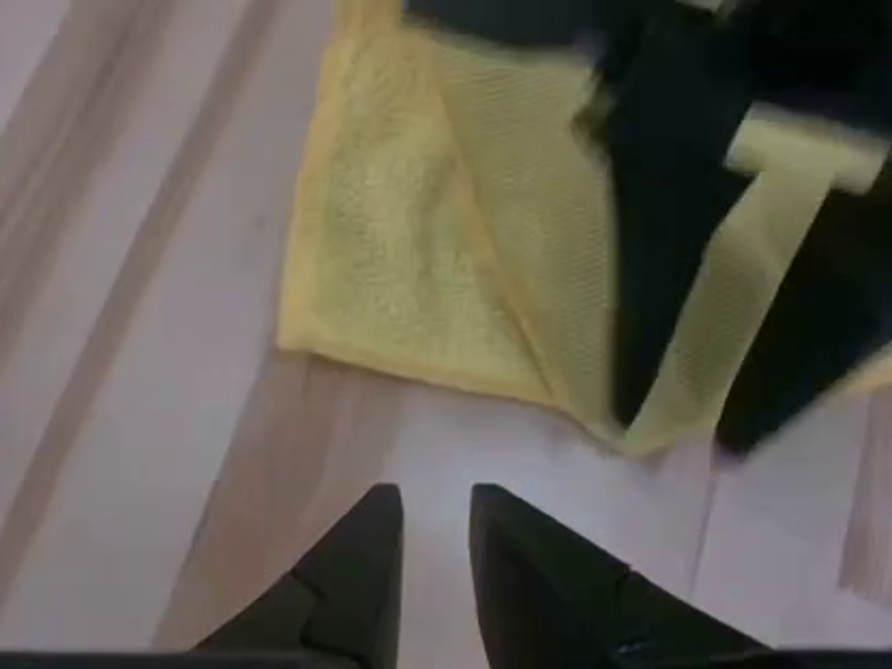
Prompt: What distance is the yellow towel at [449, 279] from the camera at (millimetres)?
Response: 194 mm

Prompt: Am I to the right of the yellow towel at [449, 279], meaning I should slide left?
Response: no

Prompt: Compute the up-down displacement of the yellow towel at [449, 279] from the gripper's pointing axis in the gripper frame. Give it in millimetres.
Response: up by 16 mm

